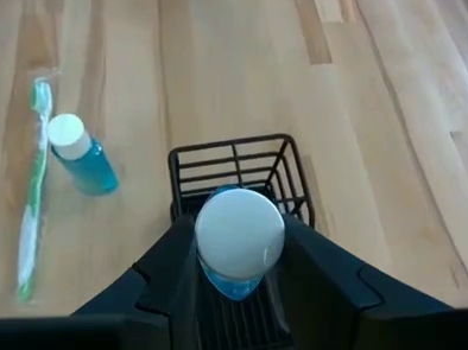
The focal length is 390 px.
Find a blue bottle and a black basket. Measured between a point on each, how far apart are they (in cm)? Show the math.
Blue bottle: pixel (77, 150), depth ≈ 24.4 cm
Black basket: pixel (246, 348), depth ≈ 26.1 cm
Gap across the image ≈ 17.1 cm
Depth gap = 26.1 - 24.4 = 1.7 cm
Distance = √(gap across the image² + depth gap²) = √(17.1² + 1.7²) = 17.2 cm
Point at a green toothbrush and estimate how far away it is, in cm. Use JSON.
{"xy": [43, 89], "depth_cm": 34.0}
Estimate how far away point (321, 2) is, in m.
0.40
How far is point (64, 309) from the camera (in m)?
0.28
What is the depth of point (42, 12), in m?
0.39
